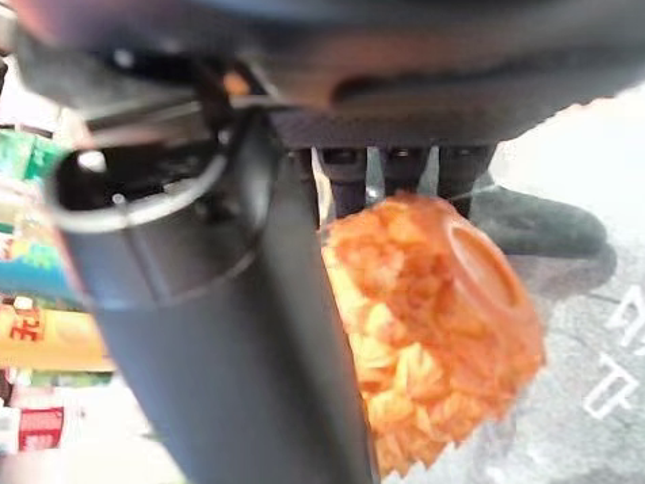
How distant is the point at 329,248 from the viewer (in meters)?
0.121

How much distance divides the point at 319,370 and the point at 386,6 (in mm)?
52

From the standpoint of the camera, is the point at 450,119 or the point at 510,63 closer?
the point at 510,63

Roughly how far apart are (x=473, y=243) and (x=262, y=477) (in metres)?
0.076

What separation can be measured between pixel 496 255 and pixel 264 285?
75mm

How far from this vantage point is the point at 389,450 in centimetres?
10.7

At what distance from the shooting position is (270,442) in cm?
6.4

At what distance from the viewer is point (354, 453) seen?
2.95 inches

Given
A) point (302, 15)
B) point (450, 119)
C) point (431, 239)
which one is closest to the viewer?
point (302, 15)

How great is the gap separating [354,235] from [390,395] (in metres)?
0.047

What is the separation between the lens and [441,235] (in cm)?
10.8

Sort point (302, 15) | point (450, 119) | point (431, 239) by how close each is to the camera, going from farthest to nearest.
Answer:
1. point (431, 239)
2. point (450, 119)
3. point (302, 15)

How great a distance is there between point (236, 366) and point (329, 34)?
4.5cm

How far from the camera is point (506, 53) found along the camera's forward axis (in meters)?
0.049

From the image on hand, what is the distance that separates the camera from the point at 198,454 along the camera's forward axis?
6.4 centimetres

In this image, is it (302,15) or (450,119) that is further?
(450,119)

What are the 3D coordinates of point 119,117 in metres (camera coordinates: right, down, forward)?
(-0.024, -0.015, 0.051)

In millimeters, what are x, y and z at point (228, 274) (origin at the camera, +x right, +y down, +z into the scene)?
(-12, 4, 52)

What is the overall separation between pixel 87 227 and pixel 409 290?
78mm

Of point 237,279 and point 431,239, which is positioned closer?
point 237,279

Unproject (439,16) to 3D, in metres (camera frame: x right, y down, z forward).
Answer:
(0.013, -0.025, 0.046)

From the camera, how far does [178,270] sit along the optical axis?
5.0 centimetres

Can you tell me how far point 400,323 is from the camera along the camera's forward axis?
0.106m
